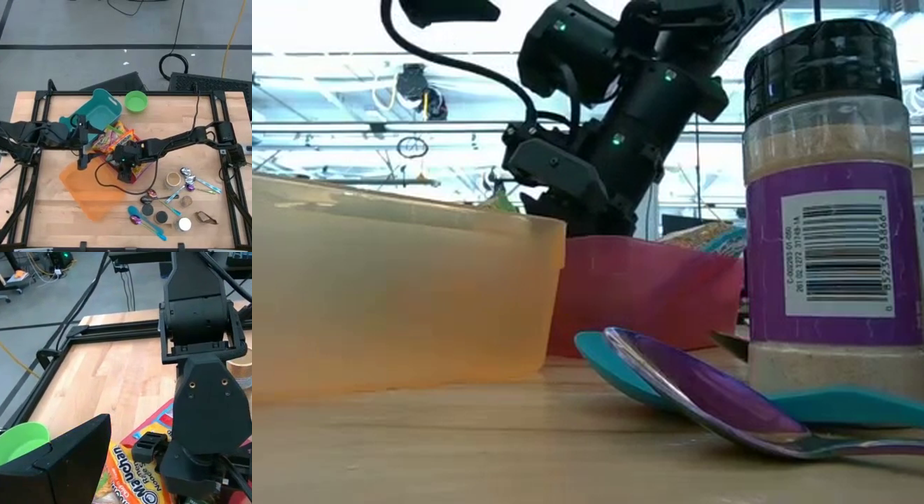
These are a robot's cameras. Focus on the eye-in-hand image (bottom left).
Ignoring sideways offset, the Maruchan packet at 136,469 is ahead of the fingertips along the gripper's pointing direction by 15 cm.
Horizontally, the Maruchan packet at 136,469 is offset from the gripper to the left.
